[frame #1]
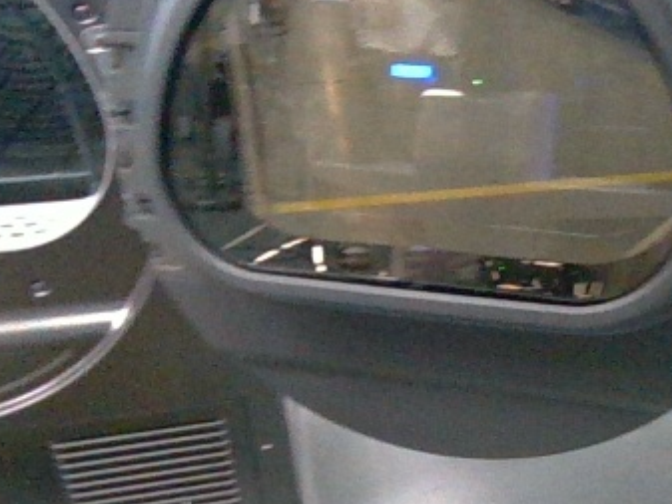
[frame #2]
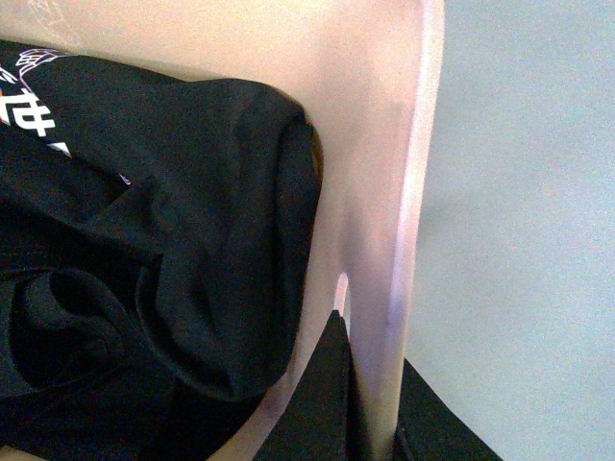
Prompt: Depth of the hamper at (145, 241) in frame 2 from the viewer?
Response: 217 millimeters.

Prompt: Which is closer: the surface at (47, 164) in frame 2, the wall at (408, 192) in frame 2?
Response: The wall at (408, 192) in frame 2.

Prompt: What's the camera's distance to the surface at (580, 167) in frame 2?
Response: 301 millimeters.

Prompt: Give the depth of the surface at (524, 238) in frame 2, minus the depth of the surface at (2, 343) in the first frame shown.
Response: -391 millimeters.

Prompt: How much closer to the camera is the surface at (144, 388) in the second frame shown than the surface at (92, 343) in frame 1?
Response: 466 millimeters.

